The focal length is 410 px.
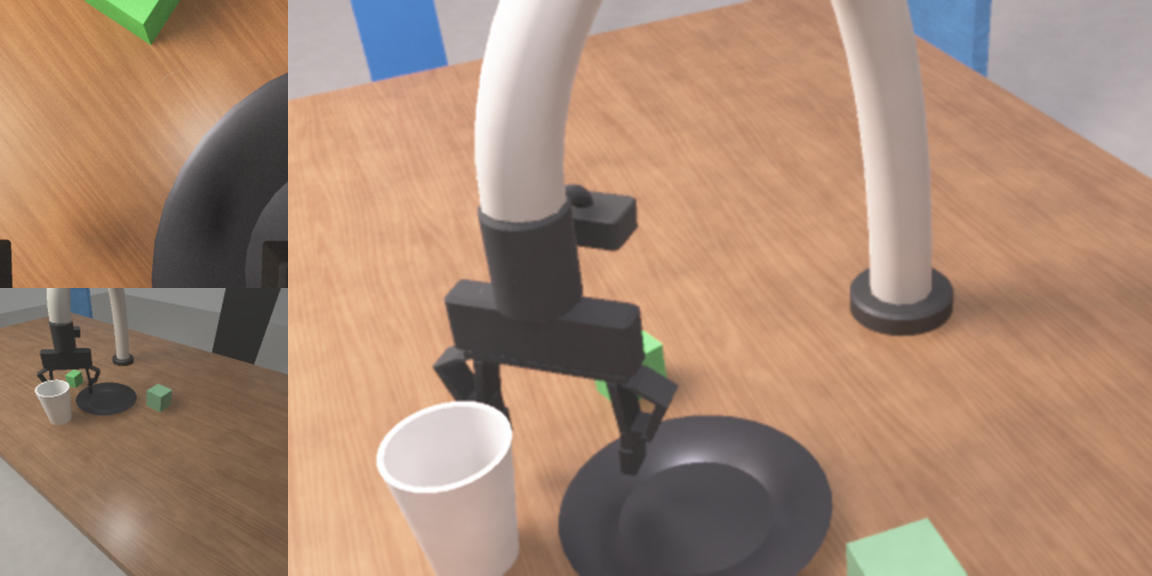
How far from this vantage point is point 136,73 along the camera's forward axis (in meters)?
0.18

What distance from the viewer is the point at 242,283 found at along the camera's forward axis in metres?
0.18

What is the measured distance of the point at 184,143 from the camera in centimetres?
18.2

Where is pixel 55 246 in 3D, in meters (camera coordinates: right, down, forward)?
(-0.041, 0.048, 0.190)

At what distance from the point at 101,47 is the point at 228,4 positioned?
5.9 cm

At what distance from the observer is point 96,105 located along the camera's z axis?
184 millimetres

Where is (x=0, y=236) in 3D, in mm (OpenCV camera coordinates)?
(-67, 43, 192)

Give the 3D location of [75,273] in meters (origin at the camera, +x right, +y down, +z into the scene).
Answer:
(-0.032, 0.061, 0.190)

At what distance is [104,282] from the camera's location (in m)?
0.19

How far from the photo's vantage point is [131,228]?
0.612 ft

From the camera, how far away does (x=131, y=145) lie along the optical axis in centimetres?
18.4

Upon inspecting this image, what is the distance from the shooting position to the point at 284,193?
17.6 cm

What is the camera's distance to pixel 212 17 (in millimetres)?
177
